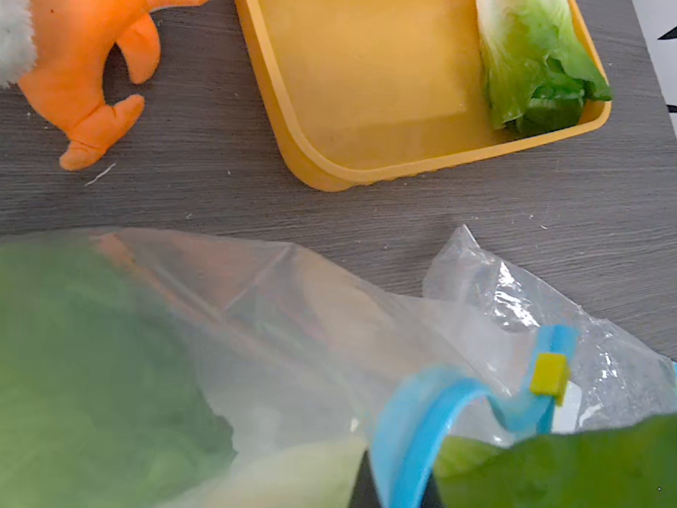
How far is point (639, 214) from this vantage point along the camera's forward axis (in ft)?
1.791

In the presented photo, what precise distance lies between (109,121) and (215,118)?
0.081m

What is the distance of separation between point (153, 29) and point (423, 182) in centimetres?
24.4

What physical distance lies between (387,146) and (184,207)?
0.173 metres

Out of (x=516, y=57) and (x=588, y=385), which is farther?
(x=588, y=385)

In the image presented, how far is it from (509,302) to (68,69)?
0.360 m

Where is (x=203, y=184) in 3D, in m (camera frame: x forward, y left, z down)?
(0.369, 0.096, -0.049)

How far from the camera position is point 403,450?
8.6 cm

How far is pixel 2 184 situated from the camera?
0.324 meters

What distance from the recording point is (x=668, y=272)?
53.9 centimetres

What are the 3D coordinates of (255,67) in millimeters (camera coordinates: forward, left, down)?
(360, 59, -130)

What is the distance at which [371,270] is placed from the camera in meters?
0.404

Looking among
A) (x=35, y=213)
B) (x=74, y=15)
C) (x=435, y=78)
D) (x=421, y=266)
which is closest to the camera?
(x=74, y=15)

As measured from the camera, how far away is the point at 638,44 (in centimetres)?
62.9

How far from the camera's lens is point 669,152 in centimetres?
59.8

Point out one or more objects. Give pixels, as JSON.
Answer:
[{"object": "bag", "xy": [315, 321]}, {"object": "tray", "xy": [257, 1]}]

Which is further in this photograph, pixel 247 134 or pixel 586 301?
pixel 586 301

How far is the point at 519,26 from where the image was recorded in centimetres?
41.4
